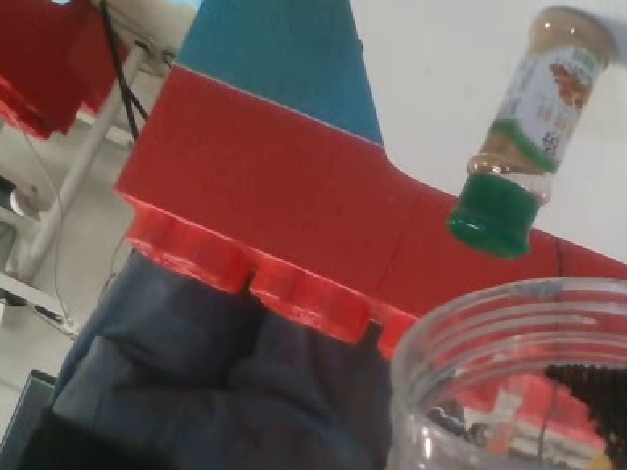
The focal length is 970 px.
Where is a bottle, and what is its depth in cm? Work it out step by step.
Pixel: (571, 49)
Edges: (497, 115), (565, 146)
Span in pixels = sqrt((565 - 497)^2 + (146 - 115)^2) = 75 px
Actual span ≈ 3.1 cm
Distance from the camera = focal length * actual span / span in pixels = 970 * 3.1 / 75 = 40.1 cm
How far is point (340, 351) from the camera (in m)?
1.138
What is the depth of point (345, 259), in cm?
96.2
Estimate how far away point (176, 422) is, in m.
1.095
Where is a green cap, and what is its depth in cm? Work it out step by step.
Pixel: (492, 218)
Edges: (460, 198), (529, 233)
Span in pixels = sqrt((529 - 460)^2 + (233 - 198)^2) = 77 px
Actual span ≈ 3.2 cm
Distance from the camera = focal length * actual span / span in pixels = 970 * 3.2 / 77 = 40.3 cm
